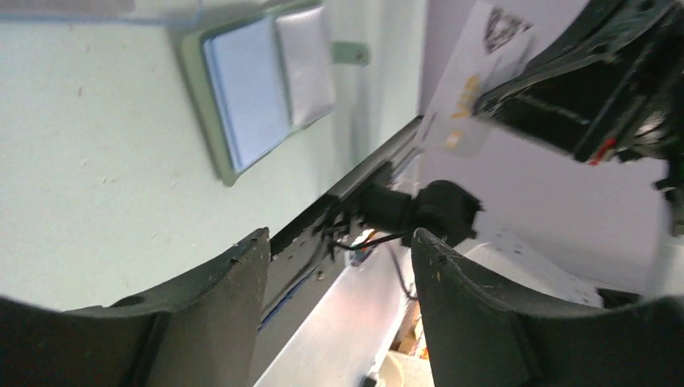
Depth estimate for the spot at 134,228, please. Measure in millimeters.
199
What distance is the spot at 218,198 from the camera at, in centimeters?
25.2
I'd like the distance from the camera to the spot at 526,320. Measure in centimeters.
5.8
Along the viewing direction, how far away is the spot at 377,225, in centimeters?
46.9
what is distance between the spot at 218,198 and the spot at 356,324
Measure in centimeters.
43.8
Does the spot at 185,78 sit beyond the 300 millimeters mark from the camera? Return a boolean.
false
